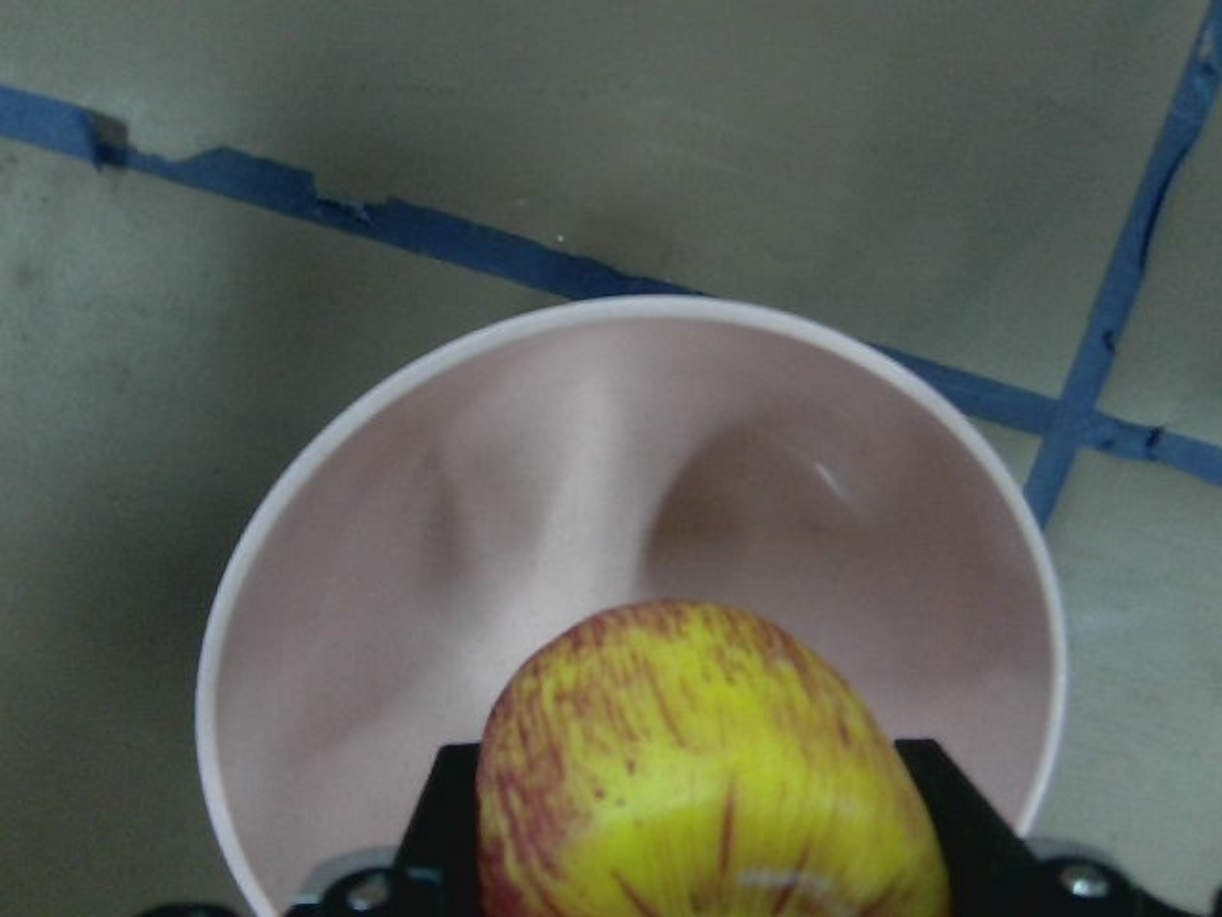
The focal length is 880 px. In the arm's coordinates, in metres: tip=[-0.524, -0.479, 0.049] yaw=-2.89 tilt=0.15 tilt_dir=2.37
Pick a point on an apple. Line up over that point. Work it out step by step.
Apple: at (680, 765)
Where the gripper would land: (650, 651)
Error right in the picture ≈ -0.004 m
Error up in the picture ≈ 0.019 m (measured in the arm's xy plane; from this camera angle, the point appears below the landing spot)
Picture right, in the arm's axes = (cos(yaw), sin(yaw)) = (cos(-2.89), sin(-2.89)) = (-0.969, -0.249)
Picture up, in the arm's axes = (-sin(yaw), cos(yaw)) = (0.249, -0.969)
Move = error right × picture right + error up × picture up = -0.004 × (-0.969, -0.249) + 0.019 × (0.249, -0.969) = (0.009, -0.017) m
Target = tip + move = (-0.524, -0.479) + (0.009, -0.017) = (-0.515, -0.496) m
Length of the move = √(0.009² + (-0.017)²) = 0.019 m
Already lined up (within 0.02 m)? 0.019 < 0.02, so yes
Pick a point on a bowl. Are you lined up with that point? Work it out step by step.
Bowl: at (579, 459)
Where the gripper would land: (650, 651)
Error right in the picture ≈ -0.016 m
Error up in the picture ≈ 0.049 m
Picture right, in the arm's axes = (cos(yaw), sin(yaw)) = (cos(-2.89), sin(-2.89)) = (-0.969, -0.249)
Picture up, in the arm's axes = (-sin(yaw), cos(yaw)) = (0.249, -0.969)
Move = error right × picture right + error up × picture up = -0.016 × (-0.969, -0.249) + 0.049 × (0.249, -0.969) = (0.028, -0.043) m
Target = tip + move = (-0.524, -0.479) + (0.028, -0.043) = (-0.496, -0.522) m
Length of the move = √(0.028² + (-0.043)²) = 0.051 m
Lined up (within 0.02 m)? 0.051 ≥ 0.02, so no
